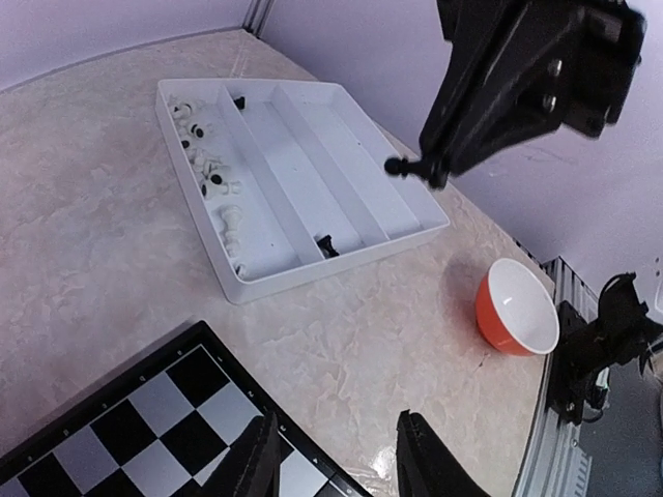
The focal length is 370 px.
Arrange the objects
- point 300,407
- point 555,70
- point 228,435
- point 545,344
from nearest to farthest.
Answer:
point 555,70, point 228,435, point 300,407, point 545,344

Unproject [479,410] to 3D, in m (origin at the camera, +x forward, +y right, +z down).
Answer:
(0.318, 0.144, 0.159)

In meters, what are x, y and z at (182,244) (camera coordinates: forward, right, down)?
(0.290, -0.126, -0.004)

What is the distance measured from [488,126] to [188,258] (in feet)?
0.809

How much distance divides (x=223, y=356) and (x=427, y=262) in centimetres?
25.8

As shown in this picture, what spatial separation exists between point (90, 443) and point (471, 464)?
0.305m

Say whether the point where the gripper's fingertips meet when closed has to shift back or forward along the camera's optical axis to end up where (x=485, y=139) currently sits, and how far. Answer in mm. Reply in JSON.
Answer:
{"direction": "forward", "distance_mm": 35}

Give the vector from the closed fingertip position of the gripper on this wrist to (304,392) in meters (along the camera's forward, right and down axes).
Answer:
(0.168, -0.023, 0.058)

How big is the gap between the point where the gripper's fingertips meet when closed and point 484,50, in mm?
138

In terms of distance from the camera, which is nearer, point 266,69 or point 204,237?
point 204,237

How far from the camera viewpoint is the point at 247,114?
42.0 cm

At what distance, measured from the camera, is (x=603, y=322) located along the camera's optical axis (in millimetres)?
364

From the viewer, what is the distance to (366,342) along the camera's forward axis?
312 mm

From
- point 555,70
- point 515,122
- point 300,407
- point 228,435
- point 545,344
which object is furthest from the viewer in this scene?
point 545,344

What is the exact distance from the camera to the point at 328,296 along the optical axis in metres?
0.324

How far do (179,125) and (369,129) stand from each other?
0.246 meters

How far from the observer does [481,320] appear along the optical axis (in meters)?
0.361

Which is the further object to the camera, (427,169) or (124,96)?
(124,96)

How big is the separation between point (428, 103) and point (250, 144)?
0.346 metres

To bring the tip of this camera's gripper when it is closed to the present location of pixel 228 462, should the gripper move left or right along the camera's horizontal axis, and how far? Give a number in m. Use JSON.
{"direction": "left", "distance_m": 0.024}

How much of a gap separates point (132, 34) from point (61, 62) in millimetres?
121

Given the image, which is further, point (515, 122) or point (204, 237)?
point (204, 237)

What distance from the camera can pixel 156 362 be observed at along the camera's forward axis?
212mm

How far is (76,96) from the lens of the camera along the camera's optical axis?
0.326m

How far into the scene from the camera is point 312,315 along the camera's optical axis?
0.306 m

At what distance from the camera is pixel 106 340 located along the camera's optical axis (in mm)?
219

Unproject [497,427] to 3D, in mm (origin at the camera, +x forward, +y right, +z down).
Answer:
(314, 166, 180)
